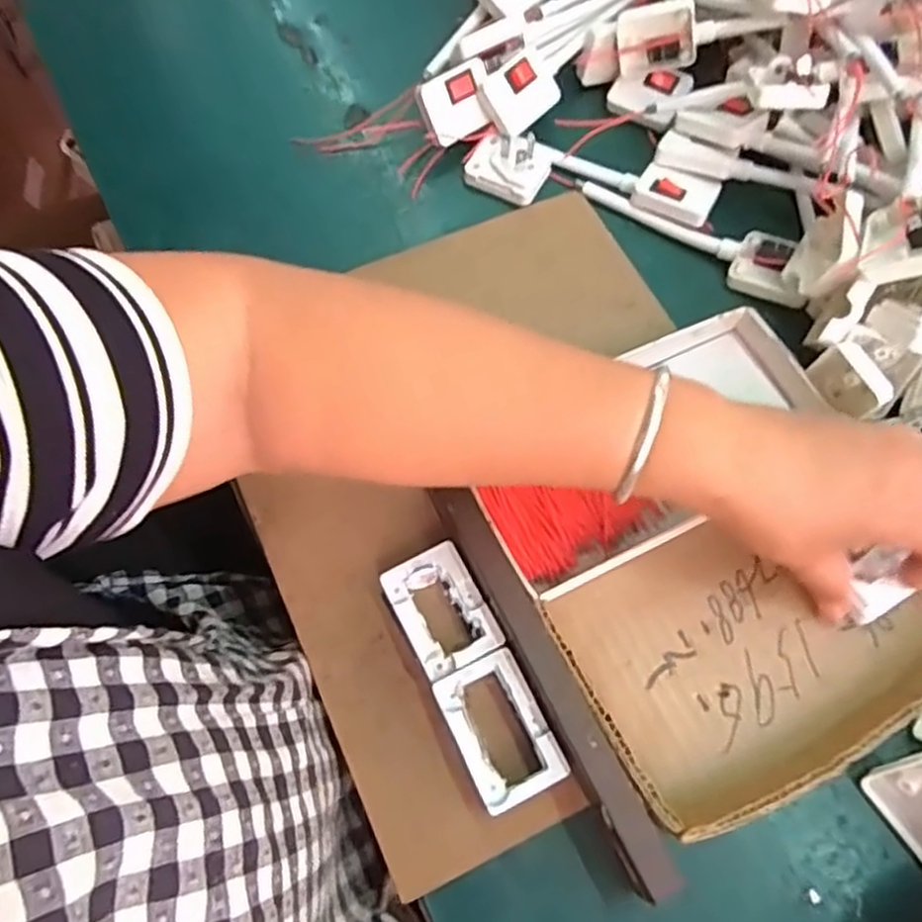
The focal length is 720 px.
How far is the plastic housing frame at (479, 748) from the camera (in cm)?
32.5
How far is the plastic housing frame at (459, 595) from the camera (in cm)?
34.4
